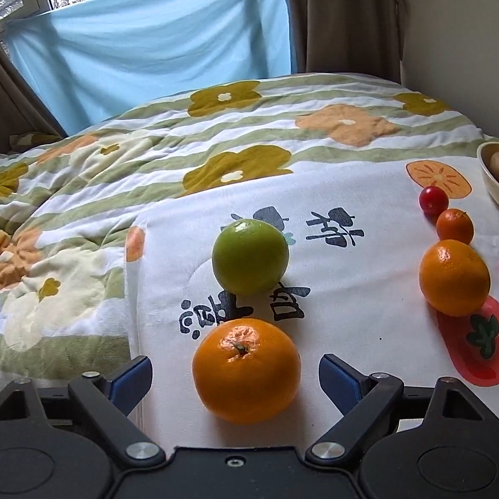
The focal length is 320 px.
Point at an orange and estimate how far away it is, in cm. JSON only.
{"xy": [246, 368], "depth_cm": 15.3}
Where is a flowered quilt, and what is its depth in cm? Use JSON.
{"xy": [33, 229], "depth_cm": 70.8}
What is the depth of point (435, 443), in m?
0.06
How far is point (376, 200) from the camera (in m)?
0.28
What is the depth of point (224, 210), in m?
0.30
